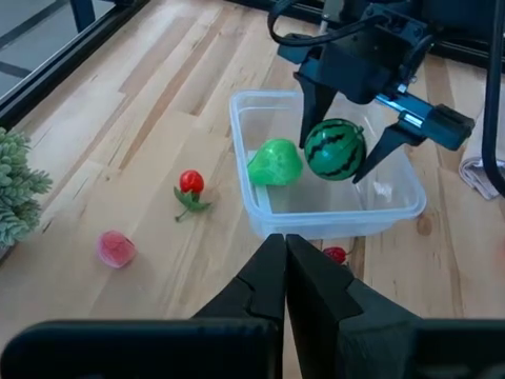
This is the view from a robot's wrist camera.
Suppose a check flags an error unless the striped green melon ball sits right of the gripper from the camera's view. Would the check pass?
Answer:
yes
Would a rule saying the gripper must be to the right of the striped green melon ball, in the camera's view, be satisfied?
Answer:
no
